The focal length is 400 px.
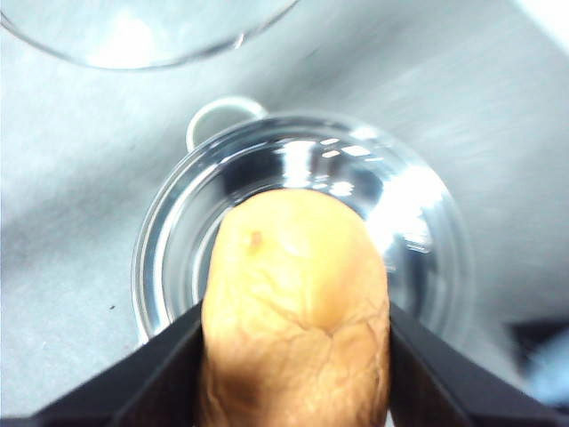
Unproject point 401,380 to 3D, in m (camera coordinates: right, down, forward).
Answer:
(0.025, 0.039, 0.093)

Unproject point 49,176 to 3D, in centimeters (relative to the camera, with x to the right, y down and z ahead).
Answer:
(-26.8, -3.9, 44.5)

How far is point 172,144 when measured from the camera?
0.457 metres

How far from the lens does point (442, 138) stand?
0.461 m

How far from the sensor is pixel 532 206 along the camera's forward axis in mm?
438

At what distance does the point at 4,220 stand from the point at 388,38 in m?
0.484

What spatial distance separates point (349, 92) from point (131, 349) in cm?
36.5

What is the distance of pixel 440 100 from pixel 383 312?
17.03 inches

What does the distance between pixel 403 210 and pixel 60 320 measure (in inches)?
13.58

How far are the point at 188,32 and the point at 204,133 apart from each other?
25.0cm

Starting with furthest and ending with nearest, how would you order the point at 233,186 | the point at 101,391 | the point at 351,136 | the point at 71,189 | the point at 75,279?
1. the point at 71,189
2. the point at 75,279
3. the point at 233,186
4. the point at 351,136
5. the point at 101,391

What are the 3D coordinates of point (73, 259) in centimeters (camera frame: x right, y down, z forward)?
(-22.7, 4.9, 41.8)

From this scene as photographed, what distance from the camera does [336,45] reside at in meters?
0.494

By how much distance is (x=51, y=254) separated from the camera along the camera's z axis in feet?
1.376

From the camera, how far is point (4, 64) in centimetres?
48.7

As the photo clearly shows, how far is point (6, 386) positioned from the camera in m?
0.382

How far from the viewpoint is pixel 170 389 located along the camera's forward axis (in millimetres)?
84

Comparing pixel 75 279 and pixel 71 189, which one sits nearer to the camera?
pixel 75 279

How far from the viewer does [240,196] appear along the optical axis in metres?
0.353

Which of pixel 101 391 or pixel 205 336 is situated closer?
pixel 101 391

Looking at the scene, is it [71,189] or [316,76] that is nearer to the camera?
[71,189]

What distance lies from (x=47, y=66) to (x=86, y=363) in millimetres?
350

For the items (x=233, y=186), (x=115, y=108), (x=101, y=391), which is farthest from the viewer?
(x=115, y=108)
